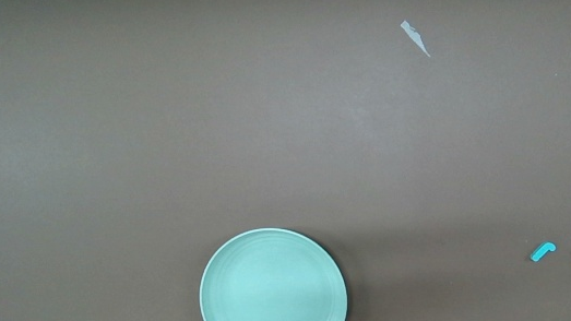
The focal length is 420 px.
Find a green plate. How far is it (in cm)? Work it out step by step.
Position in the image: (272, 293)
Opposite edges: (200, 299), (346, 299)
Size in pixels = 346 - 200 = 146 px
Physical size: about 19.7 cm
Distance from the camera = focal length * physical size / size in pixels = 420 * 19.7 / 146 = 56.7 cm
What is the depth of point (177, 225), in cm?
58.1
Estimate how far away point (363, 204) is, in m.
0.56
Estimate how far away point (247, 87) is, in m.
0.55
